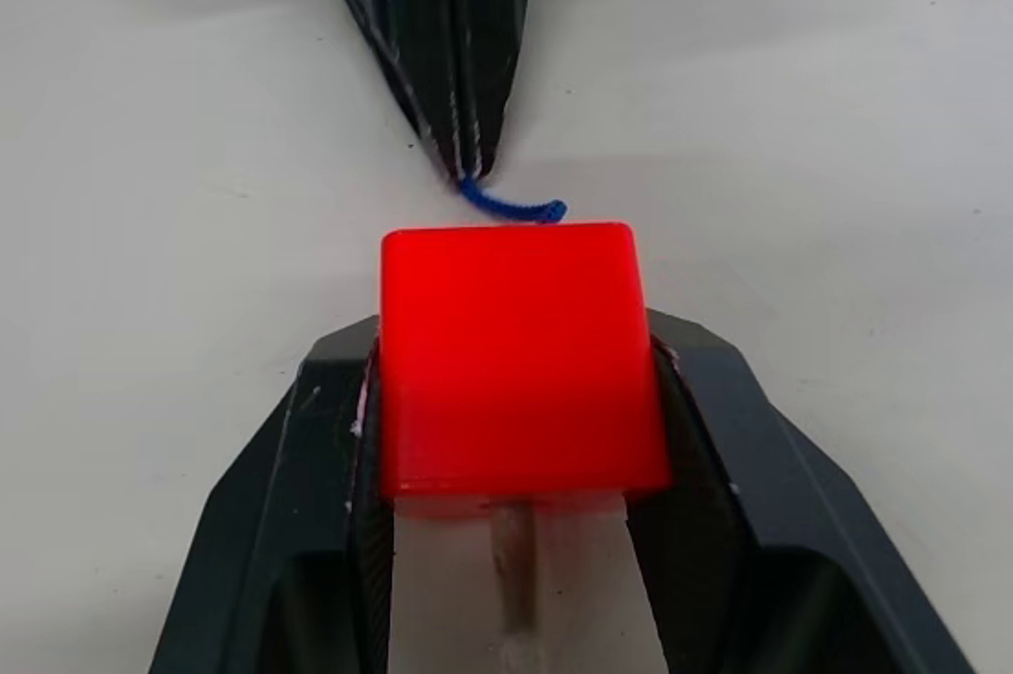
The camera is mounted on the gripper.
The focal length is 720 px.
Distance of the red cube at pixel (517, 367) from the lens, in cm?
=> 7.5
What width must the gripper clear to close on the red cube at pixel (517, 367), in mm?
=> 28
